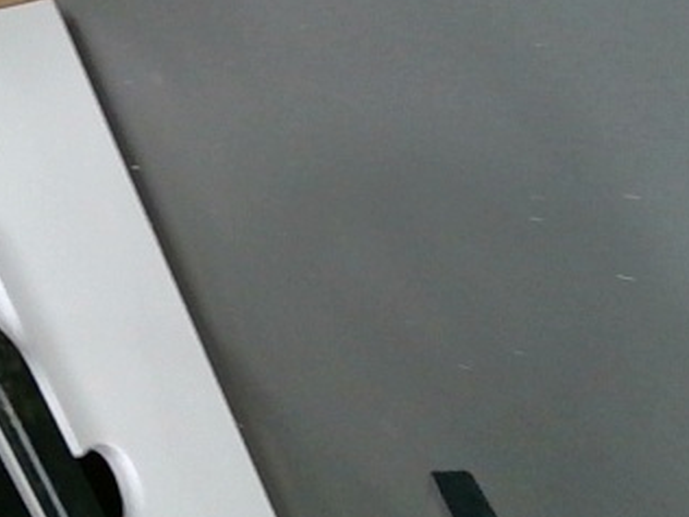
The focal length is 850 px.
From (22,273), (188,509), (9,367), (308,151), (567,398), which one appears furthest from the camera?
(567,398)

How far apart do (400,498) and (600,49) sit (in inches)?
8.27

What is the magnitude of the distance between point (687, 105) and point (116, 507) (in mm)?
236

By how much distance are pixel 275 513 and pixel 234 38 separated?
222 millimetres

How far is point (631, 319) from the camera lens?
13.41 inches

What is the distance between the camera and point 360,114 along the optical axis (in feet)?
1.067

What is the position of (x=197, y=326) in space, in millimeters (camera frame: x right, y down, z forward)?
(-65, 30, 371)

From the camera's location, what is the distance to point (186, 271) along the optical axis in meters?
0.362

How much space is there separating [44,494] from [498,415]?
20.7cm

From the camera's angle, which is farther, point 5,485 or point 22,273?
point 22,273

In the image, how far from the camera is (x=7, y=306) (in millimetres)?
243

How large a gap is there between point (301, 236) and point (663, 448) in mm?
167

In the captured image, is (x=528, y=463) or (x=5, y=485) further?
(x=528, y=463)

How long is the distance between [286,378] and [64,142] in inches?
5.71

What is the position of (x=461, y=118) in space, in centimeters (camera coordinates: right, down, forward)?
(4.3, -5.2, 32.0)

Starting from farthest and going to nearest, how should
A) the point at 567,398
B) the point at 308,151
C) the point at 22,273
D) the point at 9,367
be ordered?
the point at 567,398 > the point at 308,151 > the point at 22,273 > the point at 9,367

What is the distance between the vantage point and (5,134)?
26.2 cm

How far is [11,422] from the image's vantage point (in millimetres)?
204

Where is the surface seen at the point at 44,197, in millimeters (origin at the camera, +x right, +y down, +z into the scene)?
(-100, -20, 273)

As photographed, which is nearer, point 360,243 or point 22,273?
point 22,273

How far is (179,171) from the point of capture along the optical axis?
34.5 cm

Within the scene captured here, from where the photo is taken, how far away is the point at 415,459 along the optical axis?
381mm

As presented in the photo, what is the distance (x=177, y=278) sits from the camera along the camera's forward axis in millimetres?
363
